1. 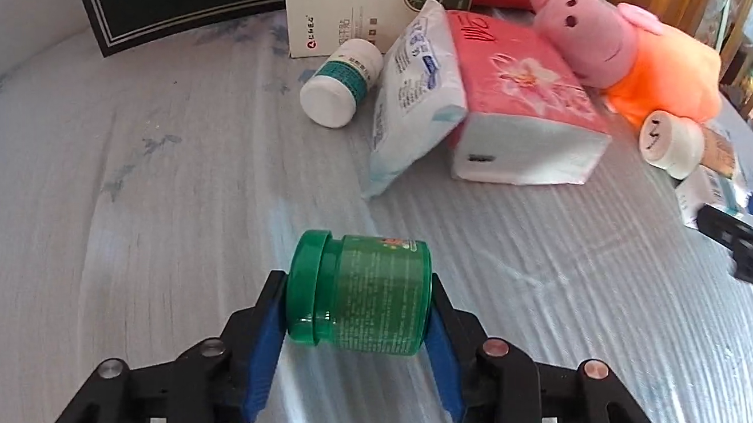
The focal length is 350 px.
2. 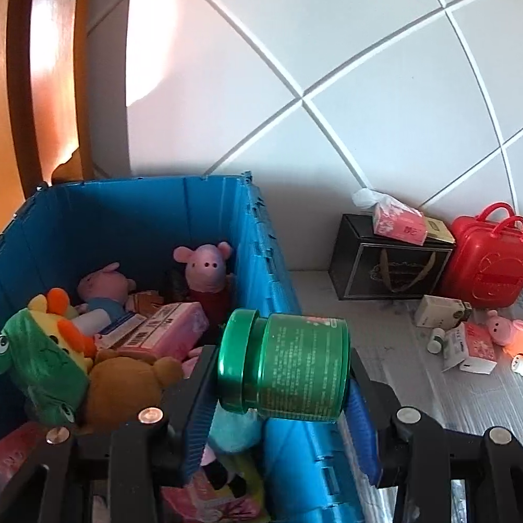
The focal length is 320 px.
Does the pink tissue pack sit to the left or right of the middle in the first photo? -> Right.
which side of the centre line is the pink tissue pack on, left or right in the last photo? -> Left.
